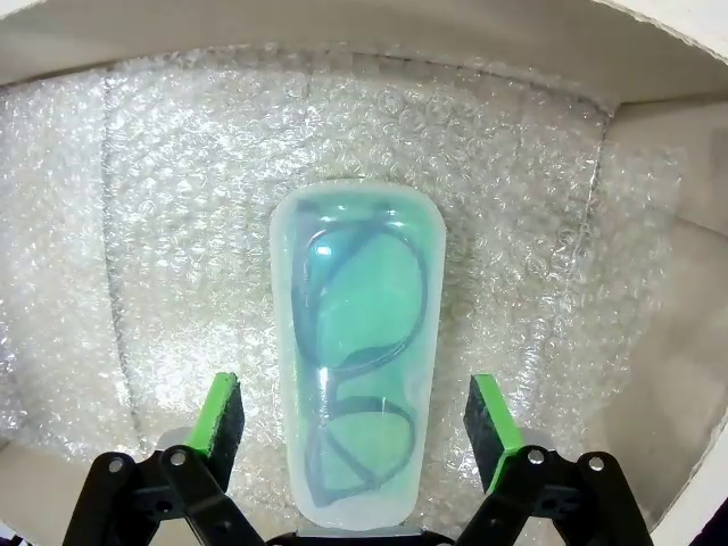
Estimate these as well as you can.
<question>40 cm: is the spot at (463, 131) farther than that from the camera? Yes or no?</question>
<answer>No</answer>
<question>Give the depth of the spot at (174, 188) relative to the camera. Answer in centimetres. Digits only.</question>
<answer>16.1</answer>
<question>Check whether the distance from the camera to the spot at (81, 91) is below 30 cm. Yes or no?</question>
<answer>Yes</answer>
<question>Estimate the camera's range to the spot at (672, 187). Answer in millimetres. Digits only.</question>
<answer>97</answer>
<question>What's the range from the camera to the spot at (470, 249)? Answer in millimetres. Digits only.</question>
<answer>156</answer>
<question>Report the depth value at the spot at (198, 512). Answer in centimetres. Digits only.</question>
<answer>7.4</answer>
